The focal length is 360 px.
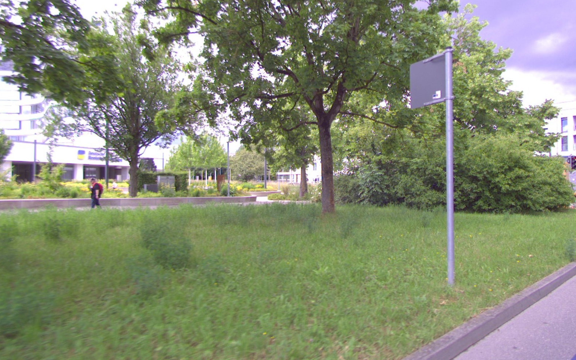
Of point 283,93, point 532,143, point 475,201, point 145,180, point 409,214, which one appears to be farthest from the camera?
point 145,180

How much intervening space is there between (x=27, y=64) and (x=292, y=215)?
7158mm

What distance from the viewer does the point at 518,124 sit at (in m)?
19.5

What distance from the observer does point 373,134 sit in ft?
63.6

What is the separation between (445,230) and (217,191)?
66.7ft

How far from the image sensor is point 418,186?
16866 mm

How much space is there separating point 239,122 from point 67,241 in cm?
827

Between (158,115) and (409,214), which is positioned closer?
(409,214)

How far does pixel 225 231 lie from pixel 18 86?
475cm

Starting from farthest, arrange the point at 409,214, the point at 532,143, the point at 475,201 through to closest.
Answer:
the point at 532,143 > the point at 475,201 > the point at 409,214

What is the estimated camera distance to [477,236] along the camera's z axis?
7.88 m

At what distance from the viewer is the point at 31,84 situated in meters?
6.61

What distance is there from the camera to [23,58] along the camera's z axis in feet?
18.4

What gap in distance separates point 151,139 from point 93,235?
1471 centimetres

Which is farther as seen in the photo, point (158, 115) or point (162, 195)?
point (162, 195)

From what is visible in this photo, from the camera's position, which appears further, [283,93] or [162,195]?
[162,195]

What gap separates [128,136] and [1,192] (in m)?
6.47

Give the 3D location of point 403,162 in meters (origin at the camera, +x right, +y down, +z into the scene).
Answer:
(5.95, -0.89, 18.65)

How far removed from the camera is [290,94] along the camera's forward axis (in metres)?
14.4

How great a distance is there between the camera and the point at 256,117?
14059 mm

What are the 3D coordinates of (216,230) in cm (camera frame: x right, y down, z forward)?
(-163, 111, 843)

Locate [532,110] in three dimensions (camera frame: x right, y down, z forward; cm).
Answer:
(1529, -417, 2227)

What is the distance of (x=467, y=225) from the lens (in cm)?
946
